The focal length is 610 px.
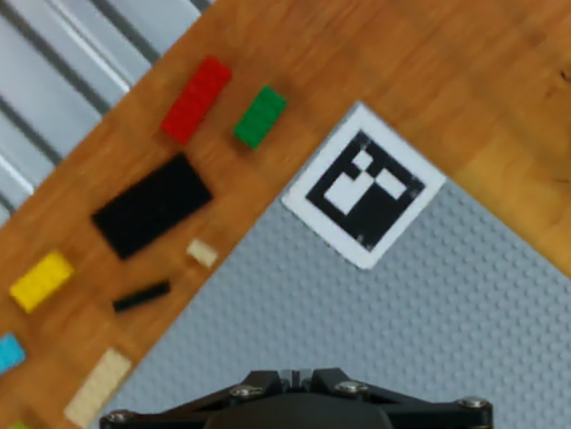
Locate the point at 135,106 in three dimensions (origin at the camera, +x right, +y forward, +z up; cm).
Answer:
(-8.5, 34.7, 6.1)

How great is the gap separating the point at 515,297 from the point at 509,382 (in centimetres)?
5.1

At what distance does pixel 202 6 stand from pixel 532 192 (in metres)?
0.21

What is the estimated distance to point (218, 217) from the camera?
35.2 cm

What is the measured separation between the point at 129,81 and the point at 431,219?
18.9 centimetres

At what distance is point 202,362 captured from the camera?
358 mm

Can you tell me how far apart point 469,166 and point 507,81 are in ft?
0.17

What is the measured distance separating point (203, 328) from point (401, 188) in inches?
5.54

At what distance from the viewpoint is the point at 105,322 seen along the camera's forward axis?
0.36m

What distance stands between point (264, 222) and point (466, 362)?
0.475 feet

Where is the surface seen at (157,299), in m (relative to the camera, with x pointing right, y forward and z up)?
(-0.075, 0.358, -0.050)

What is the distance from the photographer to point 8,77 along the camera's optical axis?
349 mm

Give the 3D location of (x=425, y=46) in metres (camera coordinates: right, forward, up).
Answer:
(0.078, 0.340, 0.094)

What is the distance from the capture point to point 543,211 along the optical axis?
34.8 centimetres

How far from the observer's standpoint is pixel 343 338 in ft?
1.16

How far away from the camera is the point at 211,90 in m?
0.33

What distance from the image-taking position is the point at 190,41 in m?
0.34

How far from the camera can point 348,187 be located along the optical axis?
34.5 centimetres
